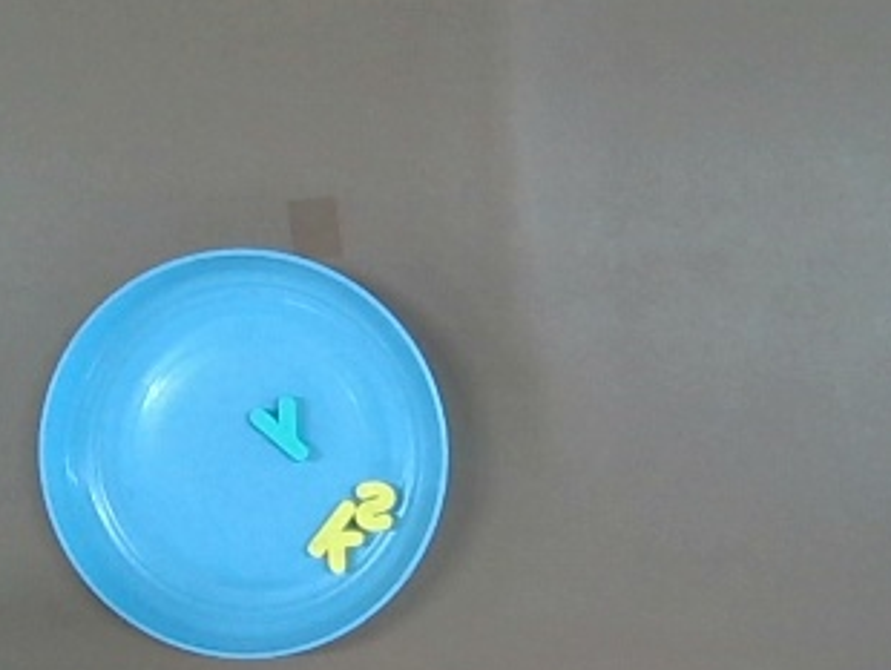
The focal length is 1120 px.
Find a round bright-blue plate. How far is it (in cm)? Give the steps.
Position in the image: (165, 536)
Edges: (38, 454), (449, 454)
Apparent span = 449 − 38 = 411 px
Actual span ≈ 19.9 cm
Depth = focal length × actual span ÷ apparent span = 1120 × 19.9 ÷ 411 = 54.2 cm
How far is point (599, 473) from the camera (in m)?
0.563
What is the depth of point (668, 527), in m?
0.565
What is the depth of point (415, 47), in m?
0.546
